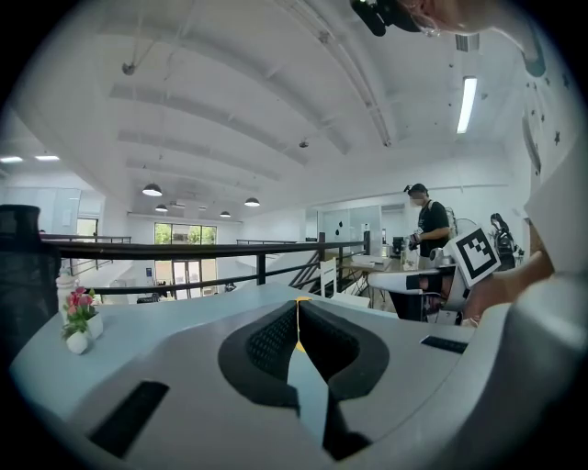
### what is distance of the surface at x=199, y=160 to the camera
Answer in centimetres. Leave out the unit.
350.2

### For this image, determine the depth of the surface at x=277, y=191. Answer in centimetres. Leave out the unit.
567.3

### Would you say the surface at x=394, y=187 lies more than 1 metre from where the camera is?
Yes

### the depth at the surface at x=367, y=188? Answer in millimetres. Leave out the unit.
3361

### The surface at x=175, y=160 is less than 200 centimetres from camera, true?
No

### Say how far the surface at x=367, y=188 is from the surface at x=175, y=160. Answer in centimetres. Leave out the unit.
566.3

